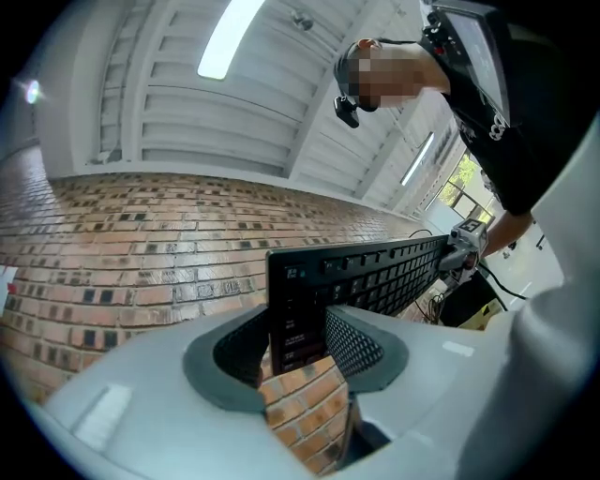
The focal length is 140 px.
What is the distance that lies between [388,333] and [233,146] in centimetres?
167.3

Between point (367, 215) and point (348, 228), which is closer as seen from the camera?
point (348, 228)

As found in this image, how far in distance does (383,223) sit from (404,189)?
2434 mm

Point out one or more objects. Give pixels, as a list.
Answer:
- keyboard (375, 277)

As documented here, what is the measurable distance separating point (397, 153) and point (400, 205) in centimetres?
198.2

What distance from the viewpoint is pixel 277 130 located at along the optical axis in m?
1.29

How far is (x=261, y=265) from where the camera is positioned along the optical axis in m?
0.52

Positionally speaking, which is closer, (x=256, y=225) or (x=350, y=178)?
(x=256, y=225)

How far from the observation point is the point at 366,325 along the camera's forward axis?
0.07 meters

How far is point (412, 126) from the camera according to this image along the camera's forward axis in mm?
1717

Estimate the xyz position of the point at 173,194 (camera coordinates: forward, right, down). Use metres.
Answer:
(0.600, -0.684, -0.234)

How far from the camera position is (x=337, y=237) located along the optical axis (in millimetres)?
941

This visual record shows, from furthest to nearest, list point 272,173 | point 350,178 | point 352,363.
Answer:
1. point 350,178
2. point 272,173
3. point 352,363

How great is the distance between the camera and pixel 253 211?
2.559ft

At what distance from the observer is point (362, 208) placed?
6.405ft

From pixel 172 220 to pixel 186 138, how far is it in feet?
3.53

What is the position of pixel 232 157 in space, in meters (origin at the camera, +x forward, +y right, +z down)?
(1.290, -0.702, -0.837)

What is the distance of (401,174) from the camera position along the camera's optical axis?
288.0 cm
